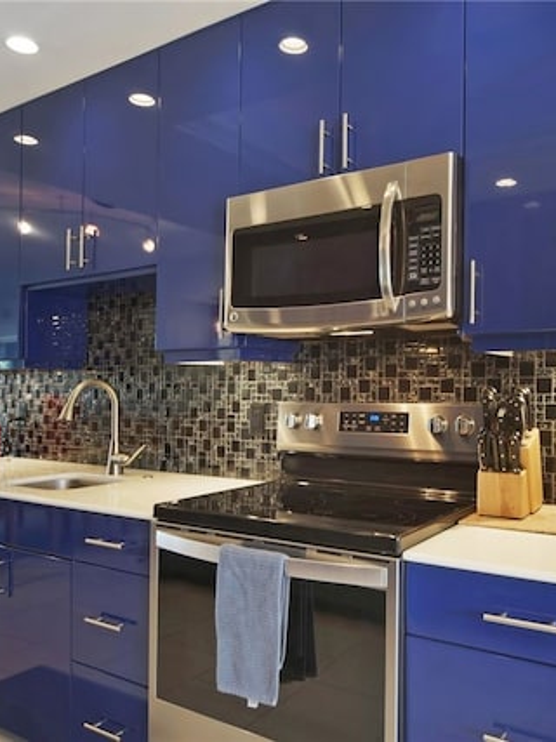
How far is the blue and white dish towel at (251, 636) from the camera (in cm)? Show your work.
Edge pixels: (255, 547), (247, 705)
Actual size ≈ 37.2 cm
Size in pixels = √((255 - 247)² + (705 - 547)²) = 158 px
Focal length ≈ 640 px
Distance = focal length · actual size / size in pixels = 640 · 37.2 / 158 = 150.7 cm
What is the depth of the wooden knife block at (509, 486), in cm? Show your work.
Edge pixels: (525, 431), (525, 518)
Actual size ≈ 22.1 cm
Size in pixels = 518 - 431 = 87 px
Distance = focal length · actual size / size in pixels = 640 · 22.1 / 87 = 162.6 cm
